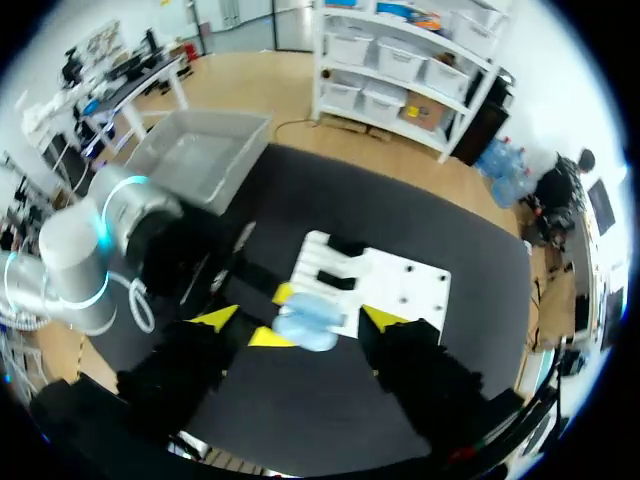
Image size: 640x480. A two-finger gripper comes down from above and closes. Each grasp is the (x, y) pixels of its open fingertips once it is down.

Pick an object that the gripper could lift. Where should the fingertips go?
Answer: [[312, 273], [356, 290]]

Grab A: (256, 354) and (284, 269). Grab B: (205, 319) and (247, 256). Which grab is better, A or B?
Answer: A

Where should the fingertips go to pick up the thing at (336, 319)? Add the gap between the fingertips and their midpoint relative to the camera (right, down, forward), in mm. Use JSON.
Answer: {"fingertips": [[247, 355], [296, 276]], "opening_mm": 90, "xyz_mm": [-33, 76, 181]}

